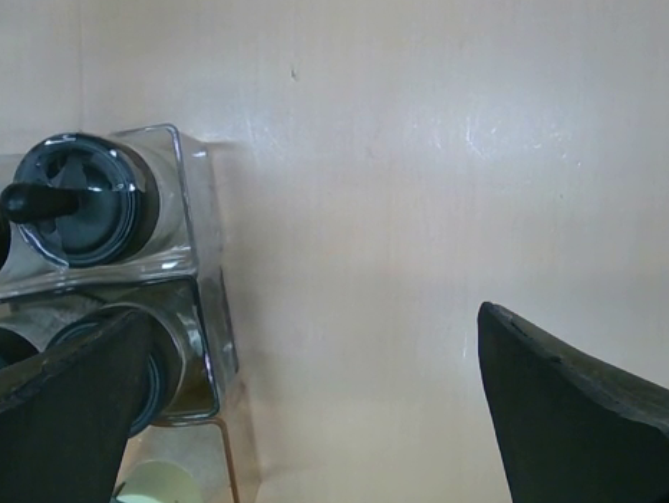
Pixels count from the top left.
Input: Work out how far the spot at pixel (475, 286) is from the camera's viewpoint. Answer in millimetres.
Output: 355 mm
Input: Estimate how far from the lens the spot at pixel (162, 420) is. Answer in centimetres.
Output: 30.8 cm
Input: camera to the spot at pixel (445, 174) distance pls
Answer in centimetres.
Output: 34.8 cm
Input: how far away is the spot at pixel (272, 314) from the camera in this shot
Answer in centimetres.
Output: 36.6 cm
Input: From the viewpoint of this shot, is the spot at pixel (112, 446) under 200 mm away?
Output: Yes
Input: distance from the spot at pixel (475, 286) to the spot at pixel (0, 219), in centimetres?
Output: 26.6 cm
